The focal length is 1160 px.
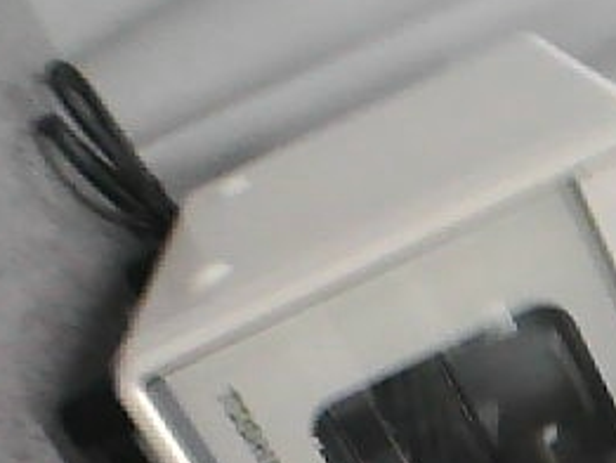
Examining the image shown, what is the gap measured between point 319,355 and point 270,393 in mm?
19

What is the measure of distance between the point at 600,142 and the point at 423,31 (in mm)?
301

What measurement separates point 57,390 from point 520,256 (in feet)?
0.559

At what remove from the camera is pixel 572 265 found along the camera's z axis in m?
0.356

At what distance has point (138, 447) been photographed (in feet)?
1.264

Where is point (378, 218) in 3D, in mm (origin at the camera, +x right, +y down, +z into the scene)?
(22, -4, 364)

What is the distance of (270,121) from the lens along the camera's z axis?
25.14 inches

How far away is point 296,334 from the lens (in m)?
0.348

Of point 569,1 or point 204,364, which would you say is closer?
point 204,364

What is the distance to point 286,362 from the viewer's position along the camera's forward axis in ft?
1.152

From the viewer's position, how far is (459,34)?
63.0 centimetres

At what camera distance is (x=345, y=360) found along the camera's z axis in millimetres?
354

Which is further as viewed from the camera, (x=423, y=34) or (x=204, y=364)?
(x=423, y=34)

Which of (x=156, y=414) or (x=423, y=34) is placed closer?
(x=156, y=414)

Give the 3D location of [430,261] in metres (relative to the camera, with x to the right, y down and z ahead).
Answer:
(0.037, 0.009, 0.347)

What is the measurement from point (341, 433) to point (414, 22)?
1.060ft

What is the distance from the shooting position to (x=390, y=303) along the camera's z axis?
13.76 inches

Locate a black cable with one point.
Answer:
[95, 147]
